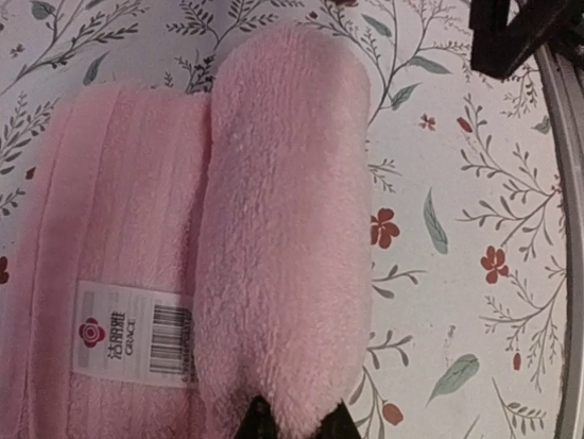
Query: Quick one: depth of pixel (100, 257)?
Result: 11.2 centimeters
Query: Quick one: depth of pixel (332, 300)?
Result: 8.5 centimeters
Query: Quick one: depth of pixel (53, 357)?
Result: 9.7 centimeters
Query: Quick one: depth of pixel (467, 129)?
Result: 18.2 centimeters
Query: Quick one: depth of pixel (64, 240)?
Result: 11.2 centimeters
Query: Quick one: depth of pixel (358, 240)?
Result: 9.5 centimeters
